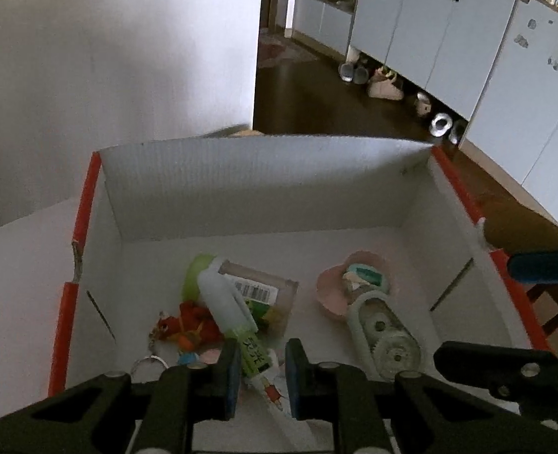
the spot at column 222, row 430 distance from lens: 22.6 centimetres
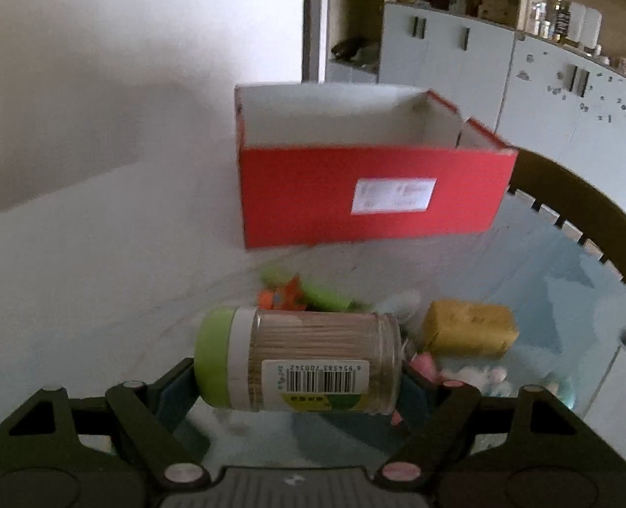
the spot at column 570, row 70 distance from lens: 133.1 centimetres
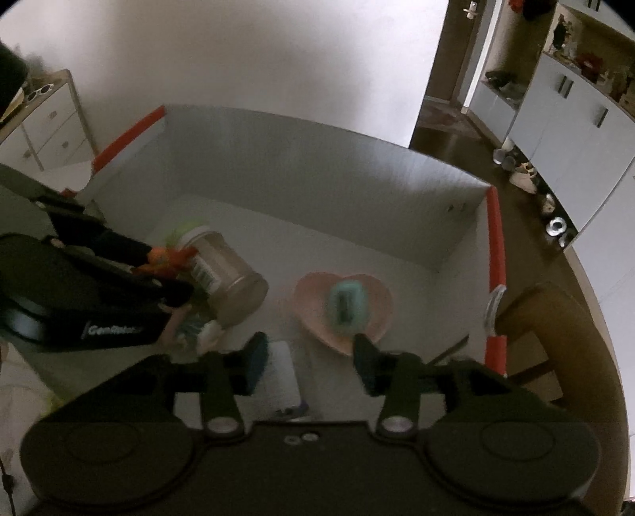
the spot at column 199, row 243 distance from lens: 19.9 centimetres
